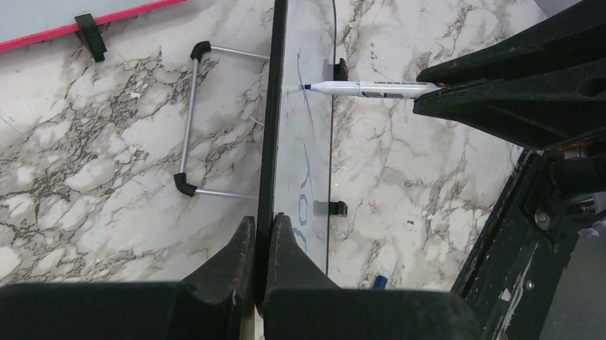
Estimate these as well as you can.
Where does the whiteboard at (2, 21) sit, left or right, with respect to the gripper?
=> Left
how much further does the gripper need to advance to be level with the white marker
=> 8.5 cm
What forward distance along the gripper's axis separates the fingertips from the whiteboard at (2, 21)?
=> 17.3 cm
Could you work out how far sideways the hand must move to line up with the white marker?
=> 8.2 cm right
